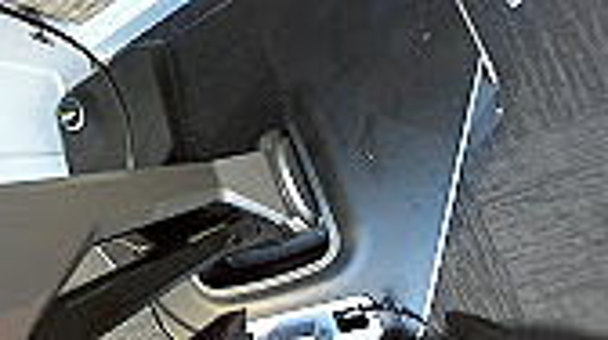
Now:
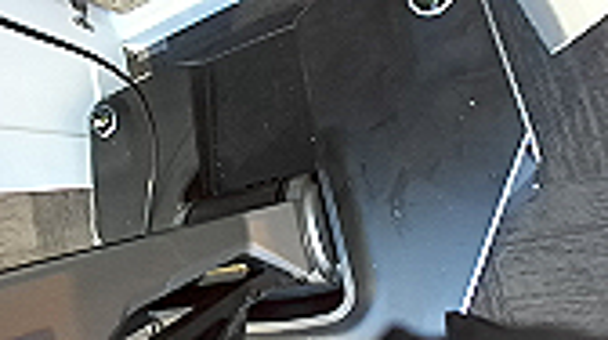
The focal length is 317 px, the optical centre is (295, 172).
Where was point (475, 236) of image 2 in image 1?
[445, 162]
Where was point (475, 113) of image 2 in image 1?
[431, 46]
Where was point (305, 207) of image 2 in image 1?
[278, 158]
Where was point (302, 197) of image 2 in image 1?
[273, 148]
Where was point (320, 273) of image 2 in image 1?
[301, 220]
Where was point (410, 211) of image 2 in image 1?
[382, 151]
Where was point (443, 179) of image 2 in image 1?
[408, 114]
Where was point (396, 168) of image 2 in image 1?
[363, 112]
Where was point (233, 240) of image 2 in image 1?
[203, 185]
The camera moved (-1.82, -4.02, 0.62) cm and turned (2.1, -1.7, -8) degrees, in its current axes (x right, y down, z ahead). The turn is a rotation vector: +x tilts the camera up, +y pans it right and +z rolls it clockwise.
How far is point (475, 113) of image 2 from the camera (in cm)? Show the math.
Match in image 1: (431, 46)
Lens distortion: small
With the camera's turn undone = (431, 46) rotated by (-2.1, 1.7, 8) degrees = (456, 78)
Shift in y = 78 − 113 = -35 px
Pixels from centre = 78 − 172 = -94 px
Depth = (focal length × move down − pixels from centre × move ahead) ÷ shift = (317 × (-4.02) − (-94) × 0.62) ÷ (-35) = (-1274.34 − (-58.28)) ÷ (-35) = -1216.06 ÷ (-35) = 34.7 cm
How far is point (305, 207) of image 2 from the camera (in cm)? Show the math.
Match in image 1: (278, 158)
Lens distortion: small
With the camera's turn undone = (278, 158) rotated by (-2.1, 1.7, 8) degrees = (289, 168)
Shift in y = 168 − 207 = -39 px
Pixels from centre = 168 − 172 = -4 px
Depth = (focal length × move down − pixels from centre × move ahead) ÷ shift = (317 × (-4.02) − (-4) × 0.62) ÷ (-39) = (-1274.34 − (-2.48)) ÷ (-39) = -1271.86 ÷ (-39) = 32.6 cm
